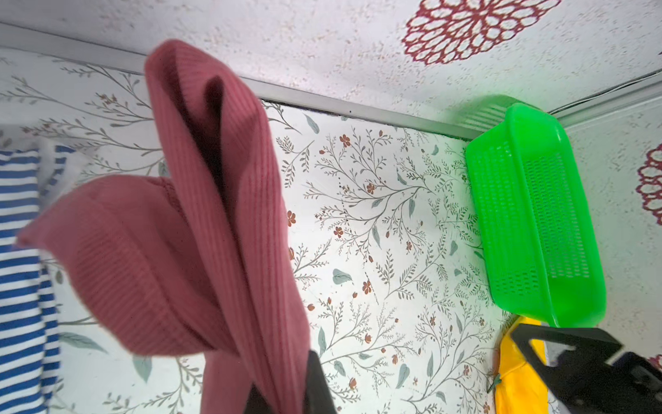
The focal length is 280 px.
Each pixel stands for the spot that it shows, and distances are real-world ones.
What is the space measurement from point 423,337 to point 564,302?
38.3 centimetres

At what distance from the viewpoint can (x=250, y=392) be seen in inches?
2.88

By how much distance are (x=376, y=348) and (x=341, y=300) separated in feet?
0.252

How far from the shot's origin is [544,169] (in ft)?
2.178

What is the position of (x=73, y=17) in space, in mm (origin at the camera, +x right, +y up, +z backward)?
(-227, 156, -217)

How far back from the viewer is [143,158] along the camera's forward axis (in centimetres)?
23.8

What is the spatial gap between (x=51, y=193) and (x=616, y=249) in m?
0.903

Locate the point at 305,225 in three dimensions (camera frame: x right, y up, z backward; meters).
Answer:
(-0.033, -0.021, -0.326)

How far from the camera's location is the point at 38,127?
0.197 metres

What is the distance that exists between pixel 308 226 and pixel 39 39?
0.301 meters

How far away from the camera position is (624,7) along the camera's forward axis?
1.235ft

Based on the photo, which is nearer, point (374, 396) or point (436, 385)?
point (374, 396)

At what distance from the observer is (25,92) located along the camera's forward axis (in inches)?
7.73

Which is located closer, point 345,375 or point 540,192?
point 345,375

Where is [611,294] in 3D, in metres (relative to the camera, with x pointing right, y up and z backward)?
(0.561, -0.167, -0.636)

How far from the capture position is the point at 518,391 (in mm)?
487

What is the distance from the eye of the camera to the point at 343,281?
0.343 metres

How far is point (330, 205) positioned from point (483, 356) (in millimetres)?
357

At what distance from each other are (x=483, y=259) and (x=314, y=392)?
1.747 ft

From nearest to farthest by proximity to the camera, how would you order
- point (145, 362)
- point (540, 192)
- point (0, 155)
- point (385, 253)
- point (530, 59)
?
point (0, 155), point (145, 362), point (385, 253), point (530, 59), point (540, 192)

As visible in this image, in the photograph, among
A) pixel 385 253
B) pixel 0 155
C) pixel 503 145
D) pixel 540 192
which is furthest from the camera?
pixel 540 192

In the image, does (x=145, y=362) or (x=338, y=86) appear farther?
(x=338, y=86)

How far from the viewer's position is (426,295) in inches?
16.70
